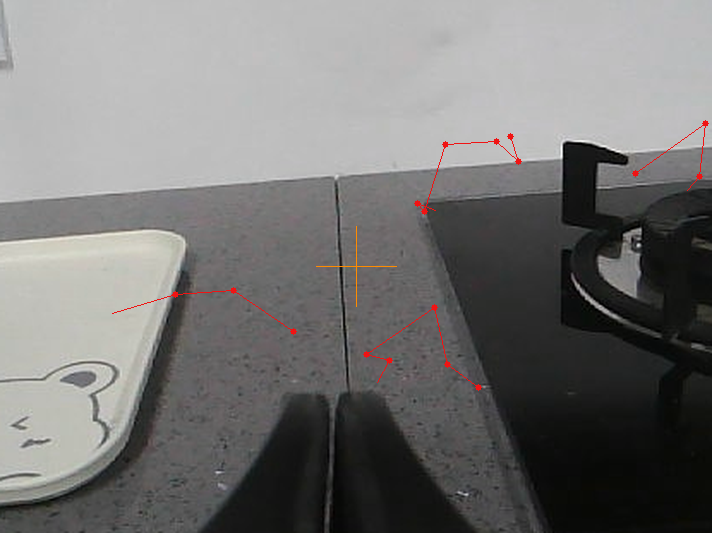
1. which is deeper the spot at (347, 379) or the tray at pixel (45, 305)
tray at pixel (45, 305)
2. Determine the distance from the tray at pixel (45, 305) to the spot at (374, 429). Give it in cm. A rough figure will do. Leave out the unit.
42
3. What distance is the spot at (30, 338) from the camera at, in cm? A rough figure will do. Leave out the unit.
45
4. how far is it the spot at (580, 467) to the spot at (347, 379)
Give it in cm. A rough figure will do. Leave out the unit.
12
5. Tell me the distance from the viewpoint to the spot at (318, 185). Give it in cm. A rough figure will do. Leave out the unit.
68
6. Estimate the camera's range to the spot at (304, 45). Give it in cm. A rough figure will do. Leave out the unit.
67
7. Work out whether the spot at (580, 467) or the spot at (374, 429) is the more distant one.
spot at (580, 467)
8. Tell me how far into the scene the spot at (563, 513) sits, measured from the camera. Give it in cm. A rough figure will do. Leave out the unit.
29
